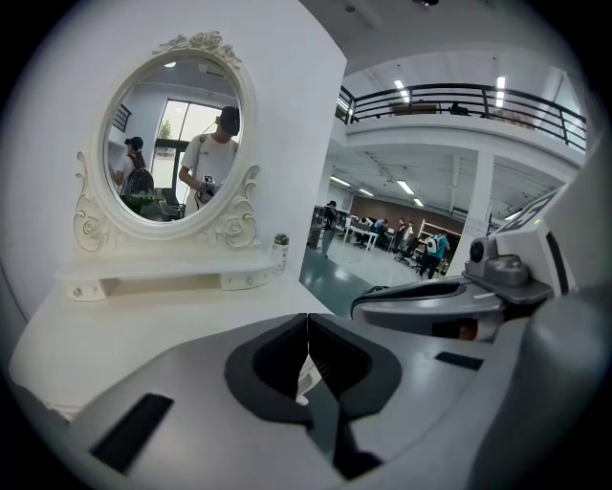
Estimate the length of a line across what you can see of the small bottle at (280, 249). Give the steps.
Actual size: about 16.6 cm
Edge pixels: (280, 233), (280, 273)
Apparent size = 273 - 233 = 40 px
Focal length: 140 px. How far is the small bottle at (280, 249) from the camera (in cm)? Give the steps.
Distance = focal length * actual size / apparent size = 140 * 16.6 / 40 = 58.1 cm
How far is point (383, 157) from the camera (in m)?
2.847
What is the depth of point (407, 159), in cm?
247.2
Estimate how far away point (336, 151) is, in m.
2.888
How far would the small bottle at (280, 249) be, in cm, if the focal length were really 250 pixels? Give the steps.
Distance = focal length * actual size / apparent size = 250 * 16.6 / 40 = 103.8 cm
